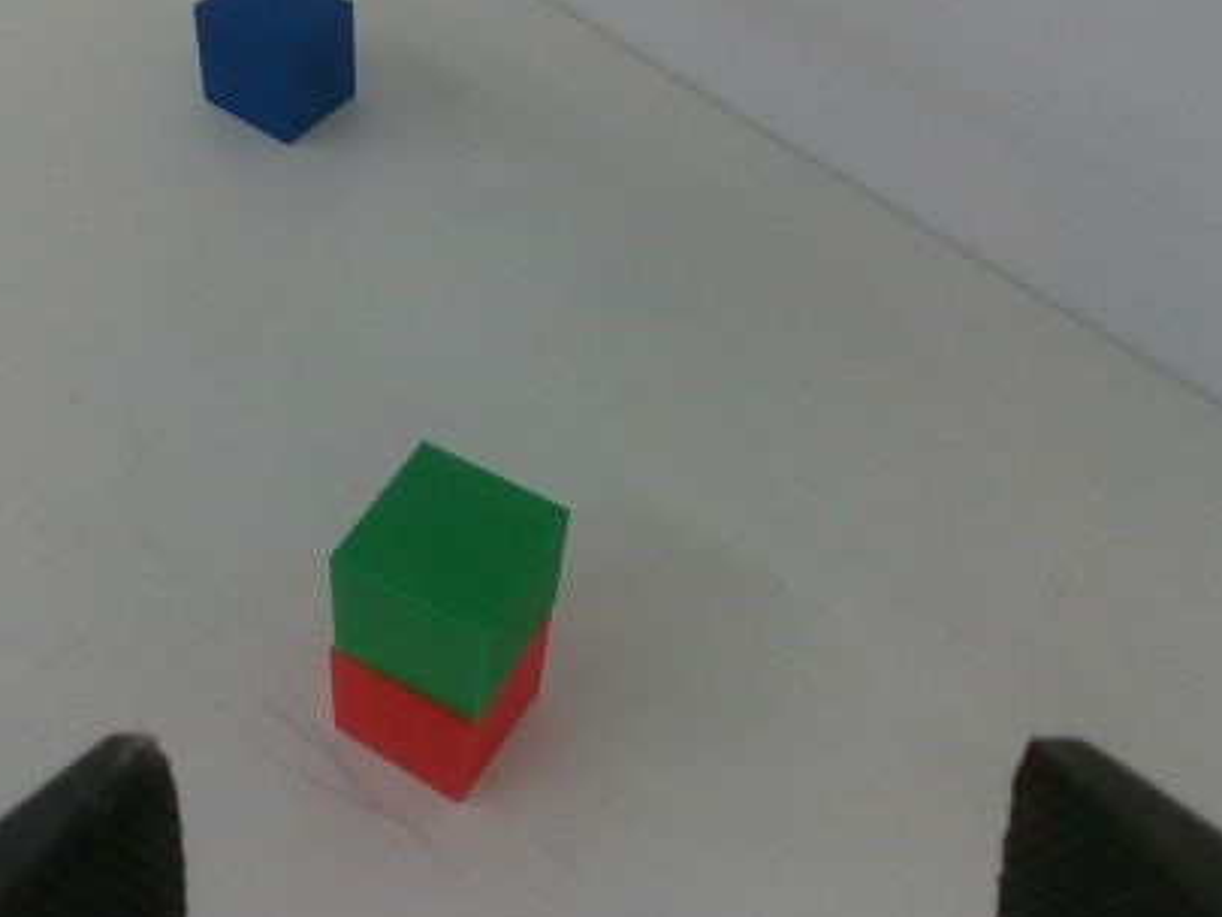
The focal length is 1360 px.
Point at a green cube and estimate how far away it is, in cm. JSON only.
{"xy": [445, 577], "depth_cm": 37.8}
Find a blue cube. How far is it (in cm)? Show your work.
Pixel: (279, 52)
Edge pixels: (194, 8), (354, 92)
Span in the image = √((354 - 194)² + (92 - 8)²) = 181 px
Physical span ≈ 7.9 cm
Distance = focal length · physical span / span in the image = 1360 · 7.9 / 181 = 59.4 cm
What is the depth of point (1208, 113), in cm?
52.1
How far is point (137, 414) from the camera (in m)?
0.524
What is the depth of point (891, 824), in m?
0.455
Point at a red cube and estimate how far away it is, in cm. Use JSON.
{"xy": [432, 719], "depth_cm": 41.2}
